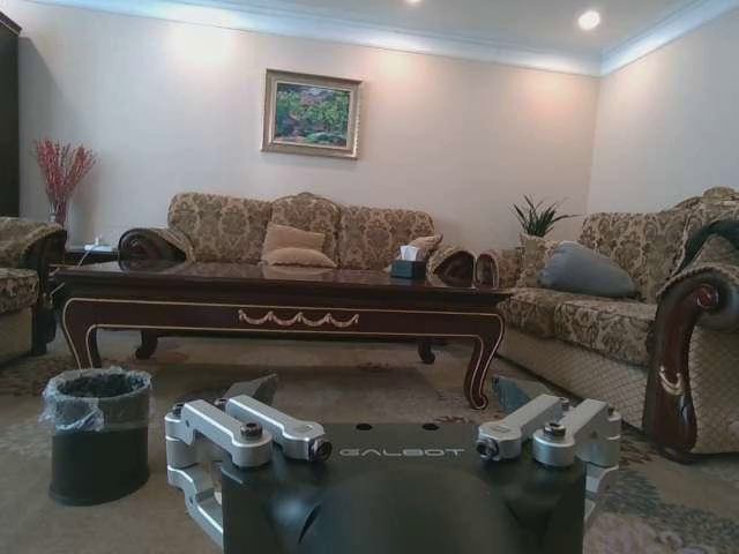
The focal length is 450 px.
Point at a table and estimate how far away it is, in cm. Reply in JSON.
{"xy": [278, 298], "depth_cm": 170.9}
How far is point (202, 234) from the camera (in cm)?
336.0
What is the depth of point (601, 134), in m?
4.082
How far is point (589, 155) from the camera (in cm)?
415.5
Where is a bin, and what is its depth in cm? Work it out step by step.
Position in the image: (99, 433)
Edge pixels: (96, 368), (96, 503)
Size in pixels = 503 - 368 = 135 px
True size ≈ 35.2 cm
Depth = focal length × true size / size in pixels = 450 × 35.2 / 135 = 117.3 cm
